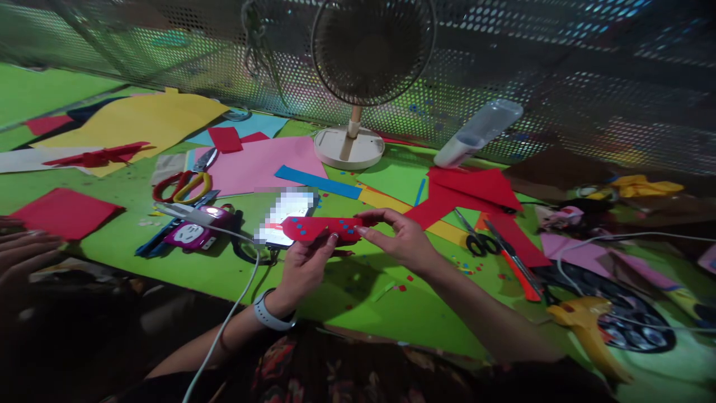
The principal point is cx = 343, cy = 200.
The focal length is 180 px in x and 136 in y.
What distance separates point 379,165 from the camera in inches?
18.79

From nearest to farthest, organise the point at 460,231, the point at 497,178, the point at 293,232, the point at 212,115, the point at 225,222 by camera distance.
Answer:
the point at 293,232 → the point at 225,222 → the point at 460,231 → the point at 497,178 → the point at 212,115

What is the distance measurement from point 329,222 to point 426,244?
0.127 metres

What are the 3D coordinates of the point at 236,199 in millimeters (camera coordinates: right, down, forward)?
(-227, -4, 375)

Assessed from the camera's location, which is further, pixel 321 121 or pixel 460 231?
pixel 321 121

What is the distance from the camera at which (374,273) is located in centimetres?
31.3

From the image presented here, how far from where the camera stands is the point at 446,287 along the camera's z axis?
20.3 centimetres

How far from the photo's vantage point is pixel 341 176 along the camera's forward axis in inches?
17.17

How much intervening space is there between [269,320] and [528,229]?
557 mm

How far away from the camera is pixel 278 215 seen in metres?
0.365

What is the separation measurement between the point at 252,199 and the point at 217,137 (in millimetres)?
286

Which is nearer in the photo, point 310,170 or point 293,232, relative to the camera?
point 293,232

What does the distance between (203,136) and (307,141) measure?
10.81 inches

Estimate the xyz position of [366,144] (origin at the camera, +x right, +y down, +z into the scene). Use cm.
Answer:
(6.0, -19.9, 46.3)

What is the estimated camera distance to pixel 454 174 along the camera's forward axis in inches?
18.15

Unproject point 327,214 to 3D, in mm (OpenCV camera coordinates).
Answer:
(-34, 36, 373)

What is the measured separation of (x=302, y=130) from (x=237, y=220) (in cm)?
38.7

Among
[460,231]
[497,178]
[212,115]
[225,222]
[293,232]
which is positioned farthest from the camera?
[212,115]

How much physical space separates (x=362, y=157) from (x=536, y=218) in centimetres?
46.2

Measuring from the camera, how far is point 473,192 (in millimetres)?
430

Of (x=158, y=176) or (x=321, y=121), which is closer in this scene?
(x=158, y=176)

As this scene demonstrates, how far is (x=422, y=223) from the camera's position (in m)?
0.381

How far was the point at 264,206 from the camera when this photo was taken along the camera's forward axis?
37.6 cm
